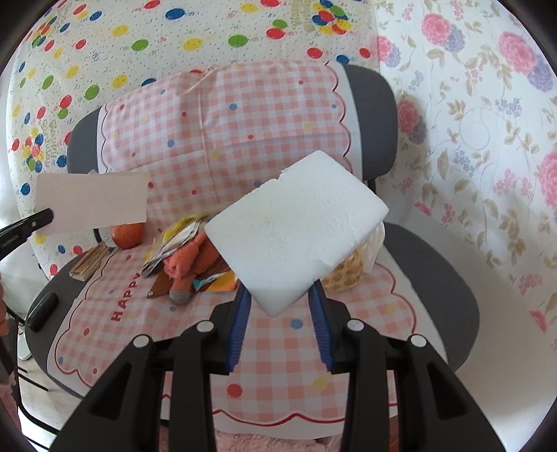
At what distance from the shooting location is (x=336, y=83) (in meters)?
0.34

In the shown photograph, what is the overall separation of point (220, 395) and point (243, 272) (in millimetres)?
157

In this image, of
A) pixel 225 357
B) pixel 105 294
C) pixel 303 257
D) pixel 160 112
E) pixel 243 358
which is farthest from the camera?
pixel 160 112

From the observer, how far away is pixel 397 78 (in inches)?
18.12

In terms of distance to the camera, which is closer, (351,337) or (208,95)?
(351,337)

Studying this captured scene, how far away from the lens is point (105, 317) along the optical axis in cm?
22.8

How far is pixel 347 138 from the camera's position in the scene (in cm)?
37.9

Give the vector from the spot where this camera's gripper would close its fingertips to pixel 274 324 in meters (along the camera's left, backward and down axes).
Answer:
(0.005, -0.104, 0.068)

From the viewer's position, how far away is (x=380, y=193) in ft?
2.43

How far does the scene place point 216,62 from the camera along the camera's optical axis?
1.307 feet

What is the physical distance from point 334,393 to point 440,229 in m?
0.55

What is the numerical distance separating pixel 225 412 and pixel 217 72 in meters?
0.54

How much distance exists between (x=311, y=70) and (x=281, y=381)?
51.0 cm

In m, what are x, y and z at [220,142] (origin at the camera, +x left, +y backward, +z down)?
(0.106, -0.362, -0.172)

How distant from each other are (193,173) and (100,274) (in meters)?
0.29

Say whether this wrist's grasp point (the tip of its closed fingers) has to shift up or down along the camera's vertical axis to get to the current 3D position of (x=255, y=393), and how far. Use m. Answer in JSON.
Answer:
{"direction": "down", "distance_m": 0.117}

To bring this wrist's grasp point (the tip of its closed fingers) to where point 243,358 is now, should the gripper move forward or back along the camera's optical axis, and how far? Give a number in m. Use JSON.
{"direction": "forward", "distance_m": 0.066}

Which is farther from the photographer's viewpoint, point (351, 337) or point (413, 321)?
point (413, 321)

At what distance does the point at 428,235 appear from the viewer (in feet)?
1.77

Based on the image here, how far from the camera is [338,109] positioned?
0.36 m

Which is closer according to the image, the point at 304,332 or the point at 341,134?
the point at 304,332

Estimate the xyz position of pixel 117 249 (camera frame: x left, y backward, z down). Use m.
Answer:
(0.380, -0.404, 0.036)

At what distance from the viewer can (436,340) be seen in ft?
0.59

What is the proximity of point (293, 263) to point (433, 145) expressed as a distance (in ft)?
1.97

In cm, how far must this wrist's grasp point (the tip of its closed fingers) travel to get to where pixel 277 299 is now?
2.8

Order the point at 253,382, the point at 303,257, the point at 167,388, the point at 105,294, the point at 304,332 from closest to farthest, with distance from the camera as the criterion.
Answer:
the point at 303,257, the point at 167,388, the point at 253,382, the point at 304,332, the point at 105,294

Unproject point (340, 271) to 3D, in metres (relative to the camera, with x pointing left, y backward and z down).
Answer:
(-0.076, -0.252, 0.044)
